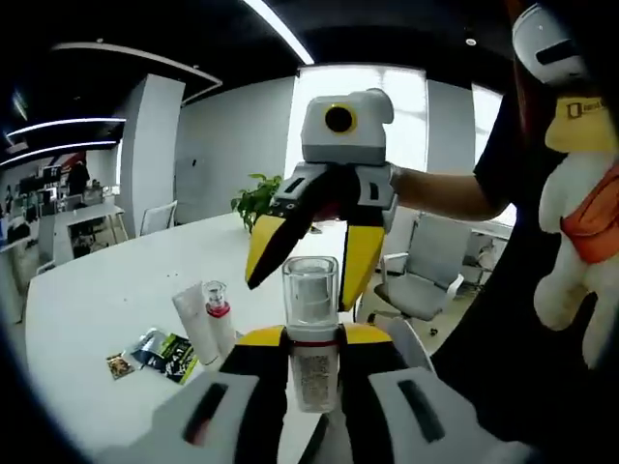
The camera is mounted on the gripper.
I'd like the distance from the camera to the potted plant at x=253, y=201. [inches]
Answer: 41.6 inches.
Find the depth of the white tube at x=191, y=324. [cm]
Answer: 24.3 centimetres.
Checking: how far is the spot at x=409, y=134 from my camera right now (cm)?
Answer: 210.1 centimetres.
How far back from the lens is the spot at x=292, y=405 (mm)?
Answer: 246 millimetres.
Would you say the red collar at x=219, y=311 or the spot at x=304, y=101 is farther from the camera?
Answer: The spot at x=304, y=101.
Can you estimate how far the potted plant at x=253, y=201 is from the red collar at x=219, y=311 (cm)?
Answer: 83.4 centimetres.
